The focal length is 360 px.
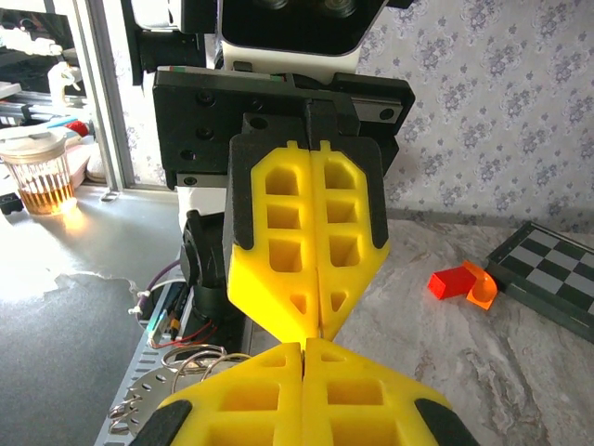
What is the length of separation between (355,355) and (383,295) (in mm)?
464

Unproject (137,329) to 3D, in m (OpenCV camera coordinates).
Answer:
(-0.195, 0.129, 0.437)

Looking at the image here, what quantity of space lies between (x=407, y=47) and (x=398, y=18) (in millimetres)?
48

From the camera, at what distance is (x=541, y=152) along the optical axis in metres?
0.69

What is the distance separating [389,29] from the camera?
574 mm

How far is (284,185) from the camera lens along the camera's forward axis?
12.0cm

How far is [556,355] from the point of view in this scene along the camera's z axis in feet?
1.50

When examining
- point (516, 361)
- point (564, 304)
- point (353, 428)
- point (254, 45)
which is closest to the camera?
point (353, 428)

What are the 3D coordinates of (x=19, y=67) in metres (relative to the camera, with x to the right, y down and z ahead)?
(-0.800, -0.447, 1.029)

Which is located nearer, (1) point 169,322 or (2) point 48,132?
(1) point 169,322

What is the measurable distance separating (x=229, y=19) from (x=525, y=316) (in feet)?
1.85

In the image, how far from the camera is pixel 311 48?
12.3 centimetres

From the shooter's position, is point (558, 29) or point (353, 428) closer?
point (353, 428)

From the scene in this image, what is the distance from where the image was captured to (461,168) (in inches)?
27.85

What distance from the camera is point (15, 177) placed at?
567 millimetres

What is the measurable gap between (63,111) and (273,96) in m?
1.09

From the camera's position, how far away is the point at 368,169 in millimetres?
122
